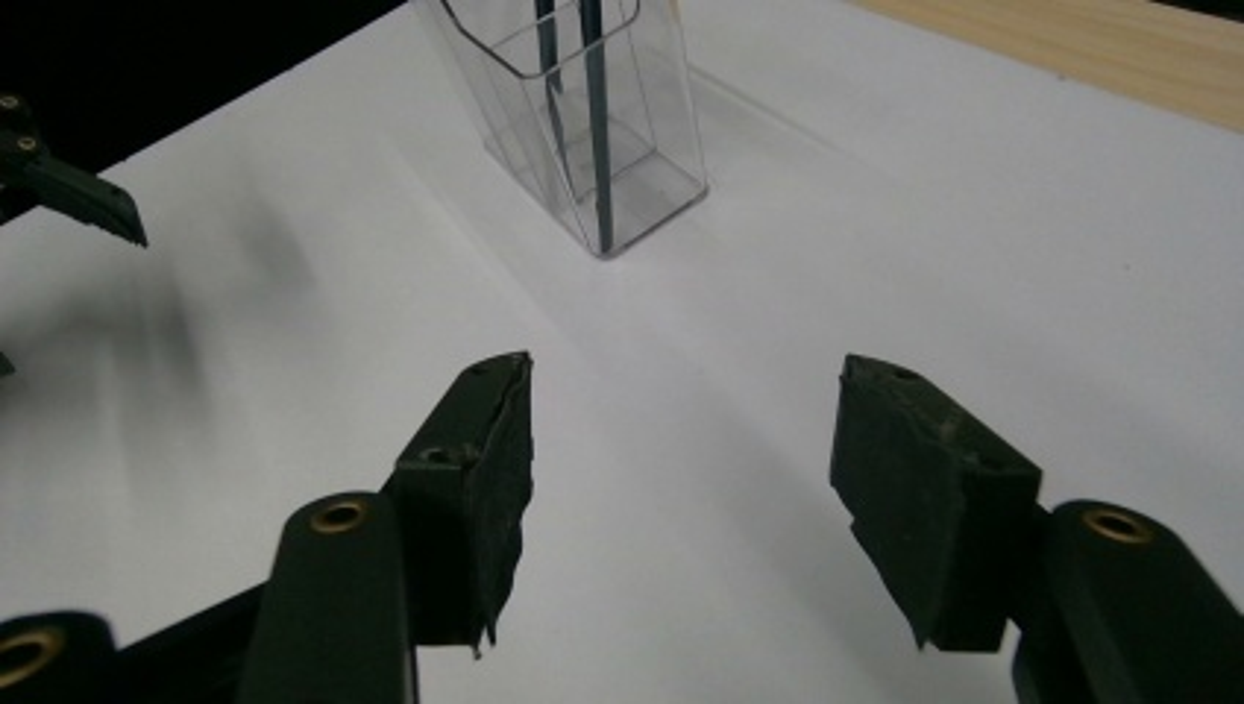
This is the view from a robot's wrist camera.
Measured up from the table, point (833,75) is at zero centimetres.
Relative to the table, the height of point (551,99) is eight centimetres.
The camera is nineteen centimetres above the table.
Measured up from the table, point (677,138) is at four centimetres.
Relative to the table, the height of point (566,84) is eight centimetres.
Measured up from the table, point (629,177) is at three centimetres.
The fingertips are ten centimetres off the table.
